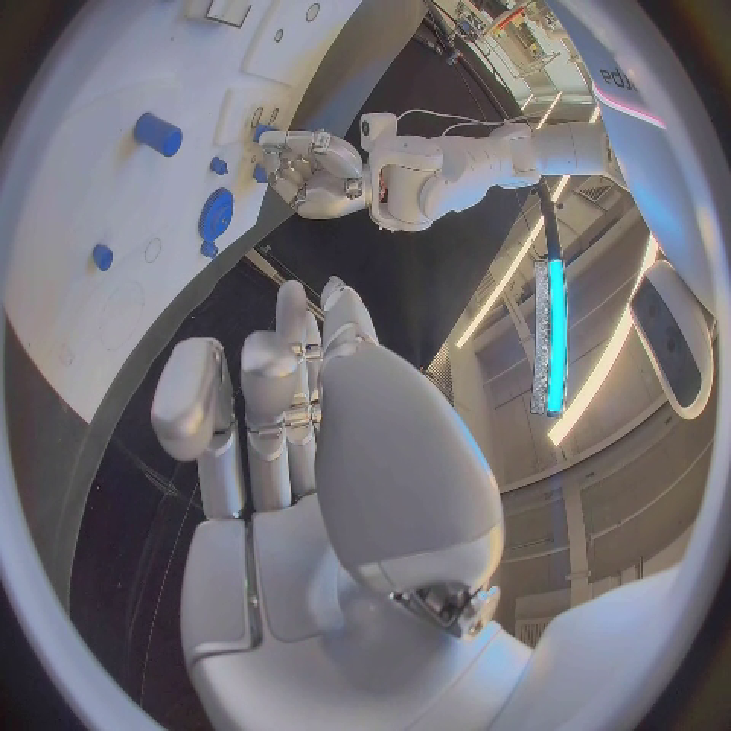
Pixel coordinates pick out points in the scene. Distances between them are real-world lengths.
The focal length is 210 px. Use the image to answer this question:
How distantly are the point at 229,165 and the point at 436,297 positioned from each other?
1.282m

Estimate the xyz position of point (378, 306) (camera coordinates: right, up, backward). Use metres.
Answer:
(0.124, 0.286, -1.227)

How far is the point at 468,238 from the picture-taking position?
3.604 ft

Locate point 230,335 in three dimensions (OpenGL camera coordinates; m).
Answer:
(-0.565, 0.106, -0.805)

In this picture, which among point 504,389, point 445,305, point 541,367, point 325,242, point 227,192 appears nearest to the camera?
point 227,192

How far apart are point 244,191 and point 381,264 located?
0.946 meters

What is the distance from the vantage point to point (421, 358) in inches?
57.30

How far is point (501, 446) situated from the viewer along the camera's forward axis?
8.348ft

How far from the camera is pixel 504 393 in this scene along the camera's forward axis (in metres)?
2.680

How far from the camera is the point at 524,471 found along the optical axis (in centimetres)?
217.3

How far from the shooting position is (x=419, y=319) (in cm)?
131.1

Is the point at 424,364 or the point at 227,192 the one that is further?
the point at 424,364

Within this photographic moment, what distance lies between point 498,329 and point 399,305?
2474 millimetres

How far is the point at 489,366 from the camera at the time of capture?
9.210 feet

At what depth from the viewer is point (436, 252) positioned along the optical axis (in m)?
1.124

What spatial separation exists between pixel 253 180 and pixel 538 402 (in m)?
0.767

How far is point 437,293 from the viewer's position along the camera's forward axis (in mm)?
1247

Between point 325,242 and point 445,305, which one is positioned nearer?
point 325,242

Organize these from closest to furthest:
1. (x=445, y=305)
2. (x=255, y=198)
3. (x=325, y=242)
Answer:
(x=255, y=198) < (x=325, y=242) < (x=445, y=305)

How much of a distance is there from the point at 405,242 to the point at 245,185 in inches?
39.42

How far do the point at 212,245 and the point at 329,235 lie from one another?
2.784 feet

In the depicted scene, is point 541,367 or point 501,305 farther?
point 501,305

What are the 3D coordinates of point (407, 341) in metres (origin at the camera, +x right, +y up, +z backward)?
(0.336, 0.129, -1.371)
